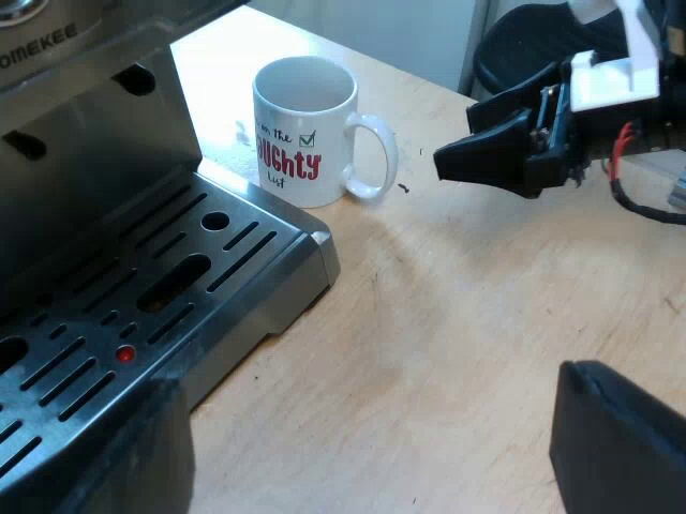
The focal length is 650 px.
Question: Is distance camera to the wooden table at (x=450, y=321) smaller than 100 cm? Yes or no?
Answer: Yes

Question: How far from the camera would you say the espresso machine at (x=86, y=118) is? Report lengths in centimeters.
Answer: 37.9 cm

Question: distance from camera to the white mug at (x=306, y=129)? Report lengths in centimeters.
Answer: 47.5 cm

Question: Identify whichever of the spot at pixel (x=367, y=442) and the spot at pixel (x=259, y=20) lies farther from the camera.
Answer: The spot at pixel (x=259, y=20)

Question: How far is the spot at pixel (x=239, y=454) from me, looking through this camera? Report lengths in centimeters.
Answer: 39.0 cm

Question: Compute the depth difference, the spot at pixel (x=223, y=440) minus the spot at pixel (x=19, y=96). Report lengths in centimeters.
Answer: 17.1 cm

